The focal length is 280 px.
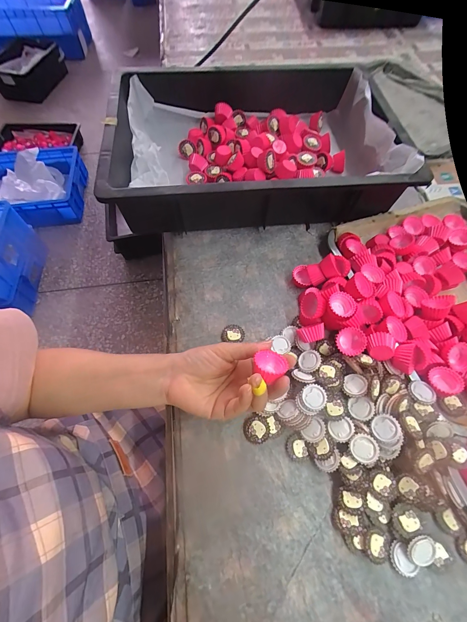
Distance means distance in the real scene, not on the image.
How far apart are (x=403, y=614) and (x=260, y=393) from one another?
0.238 metres

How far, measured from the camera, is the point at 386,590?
10.11 inches

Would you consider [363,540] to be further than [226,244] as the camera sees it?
No

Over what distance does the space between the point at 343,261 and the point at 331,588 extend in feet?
1.155

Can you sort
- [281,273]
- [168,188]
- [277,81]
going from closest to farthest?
[168,188] → [281,273] → [277,81]

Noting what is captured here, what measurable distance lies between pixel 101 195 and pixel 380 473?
44.7cm

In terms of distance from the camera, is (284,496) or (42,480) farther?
(284,496)

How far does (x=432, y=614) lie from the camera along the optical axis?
25.1 centimetres

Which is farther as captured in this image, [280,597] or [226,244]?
[226,244]

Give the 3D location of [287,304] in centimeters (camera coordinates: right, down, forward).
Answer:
(7.5, -0.9, 38.9)

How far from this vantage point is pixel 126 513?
320mm

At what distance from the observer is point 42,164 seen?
4.856 feet

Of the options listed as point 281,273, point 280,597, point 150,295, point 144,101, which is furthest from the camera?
point 150,295

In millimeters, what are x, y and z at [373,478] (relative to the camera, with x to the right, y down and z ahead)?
(144, 172, 284)

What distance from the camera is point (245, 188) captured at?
1.172 feet

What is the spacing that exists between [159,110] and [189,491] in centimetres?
63.4

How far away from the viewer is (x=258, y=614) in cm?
24.7

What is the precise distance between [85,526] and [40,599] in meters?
0.060

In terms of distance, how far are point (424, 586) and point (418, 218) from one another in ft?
1.494

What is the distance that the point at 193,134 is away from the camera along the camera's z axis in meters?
0.523

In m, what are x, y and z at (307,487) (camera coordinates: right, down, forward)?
(0.078, 0.187, 0.293)

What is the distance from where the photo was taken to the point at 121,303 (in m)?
1.215

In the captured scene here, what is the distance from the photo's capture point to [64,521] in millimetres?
213
